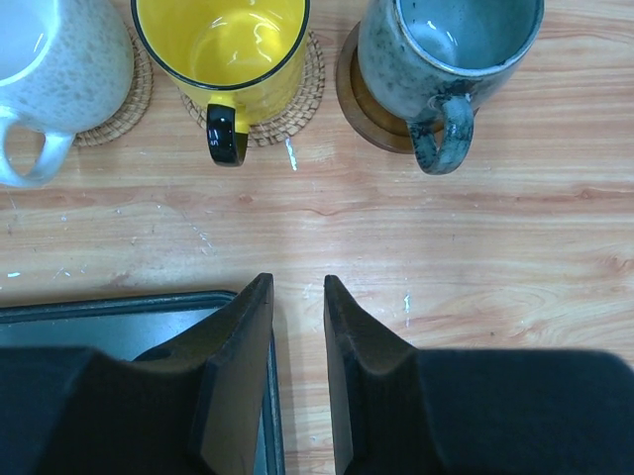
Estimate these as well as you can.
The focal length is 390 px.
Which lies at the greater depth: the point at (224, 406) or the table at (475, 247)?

The table at (475, 247)

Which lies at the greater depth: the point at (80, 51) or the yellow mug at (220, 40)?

The yellow mug at (220, 40)

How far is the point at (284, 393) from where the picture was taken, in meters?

0.288 meters

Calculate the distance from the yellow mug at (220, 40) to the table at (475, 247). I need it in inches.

9.5 inches

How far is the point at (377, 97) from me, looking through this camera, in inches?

9.7 inches

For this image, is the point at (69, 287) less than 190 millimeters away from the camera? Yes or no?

No

